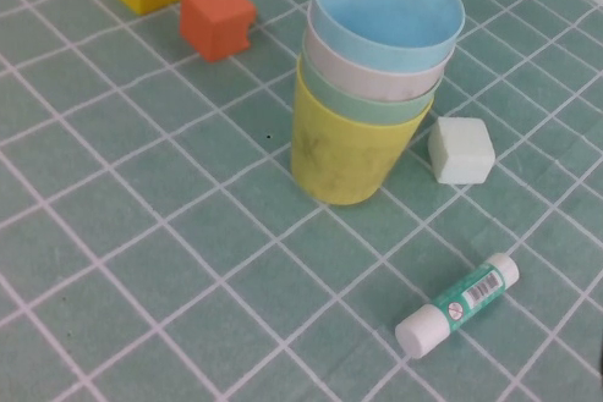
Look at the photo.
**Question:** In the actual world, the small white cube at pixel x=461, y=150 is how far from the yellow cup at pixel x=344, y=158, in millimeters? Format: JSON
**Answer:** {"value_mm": 96}

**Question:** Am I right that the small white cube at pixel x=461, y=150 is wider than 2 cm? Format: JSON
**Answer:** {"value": true}

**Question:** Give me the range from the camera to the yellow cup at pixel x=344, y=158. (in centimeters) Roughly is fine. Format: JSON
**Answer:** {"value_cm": 44}

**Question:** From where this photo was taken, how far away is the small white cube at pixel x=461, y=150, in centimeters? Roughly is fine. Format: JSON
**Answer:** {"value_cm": 50}

